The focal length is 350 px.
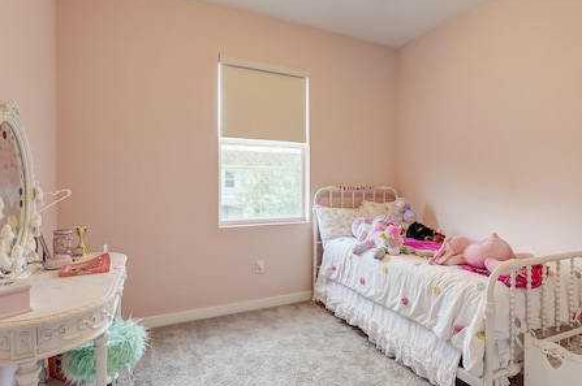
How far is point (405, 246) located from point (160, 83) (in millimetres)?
2395

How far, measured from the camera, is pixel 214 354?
99.4 inches

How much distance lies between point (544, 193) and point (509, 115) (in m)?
0.69

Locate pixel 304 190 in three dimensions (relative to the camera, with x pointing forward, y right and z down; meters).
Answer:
(3.56, 0.16, -0.03)

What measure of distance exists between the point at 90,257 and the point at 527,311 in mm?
2365

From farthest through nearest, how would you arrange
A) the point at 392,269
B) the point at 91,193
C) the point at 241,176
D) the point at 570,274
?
1. the point at 241,176
2. the point at 91,193
3. the point at 392,269
4. the point at 570,274

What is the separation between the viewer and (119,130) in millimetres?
2899

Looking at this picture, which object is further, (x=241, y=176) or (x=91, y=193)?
(x=241, y=176)

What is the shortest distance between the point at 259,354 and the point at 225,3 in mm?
2880

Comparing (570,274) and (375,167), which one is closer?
(570,274)

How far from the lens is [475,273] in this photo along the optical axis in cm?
204

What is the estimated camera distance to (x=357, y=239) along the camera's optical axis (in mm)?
3084

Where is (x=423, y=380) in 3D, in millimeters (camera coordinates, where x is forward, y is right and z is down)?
(2068, 825, 1149)

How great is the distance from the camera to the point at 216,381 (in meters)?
2.19

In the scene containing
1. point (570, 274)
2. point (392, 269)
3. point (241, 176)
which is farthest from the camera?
point (241, 176)

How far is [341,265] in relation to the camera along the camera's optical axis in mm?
3031

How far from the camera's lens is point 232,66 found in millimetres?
3192

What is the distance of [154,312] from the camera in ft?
9.93

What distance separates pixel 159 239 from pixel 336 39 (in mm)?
2584

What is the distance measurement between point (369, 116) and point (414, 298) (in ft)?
7.32

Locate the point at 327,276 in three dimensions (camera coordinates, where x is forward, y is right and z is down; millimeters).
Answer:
(3305, 369, 790)

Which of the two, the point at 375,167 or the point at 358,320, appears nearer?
the point at 358,320

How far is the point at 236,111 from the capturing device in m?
3.22
